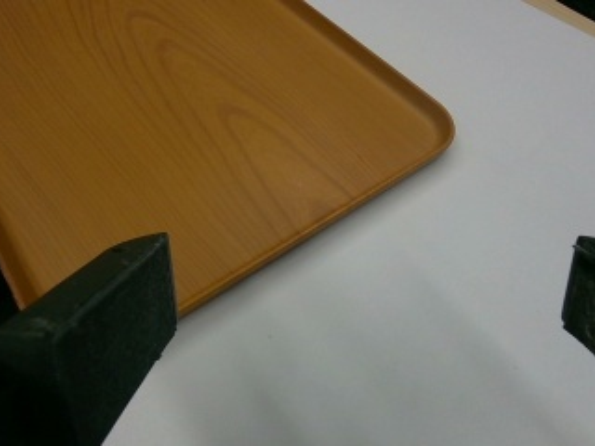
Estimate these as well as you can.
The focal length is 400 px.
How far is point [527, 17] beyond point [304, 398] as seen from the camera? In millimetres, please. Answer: 207
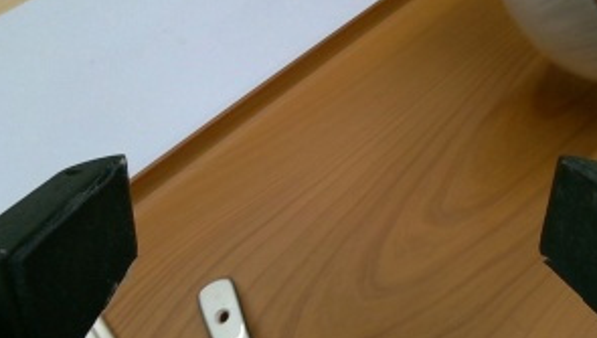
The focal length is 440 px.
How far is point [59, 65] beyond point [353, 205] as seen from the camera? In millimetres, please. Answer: 89
